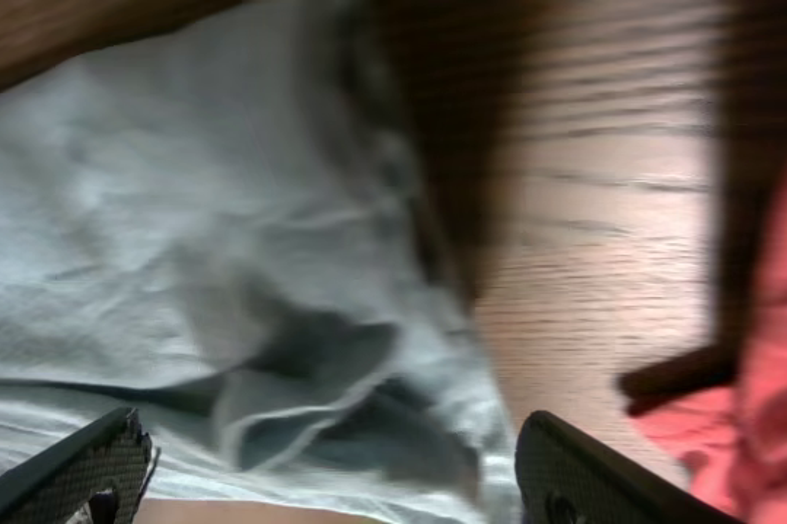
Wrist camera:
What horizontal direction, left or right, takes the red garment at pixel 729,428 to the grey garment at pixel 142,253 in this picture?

left

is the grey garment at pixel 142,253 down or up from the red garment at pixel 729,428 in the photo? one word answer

up

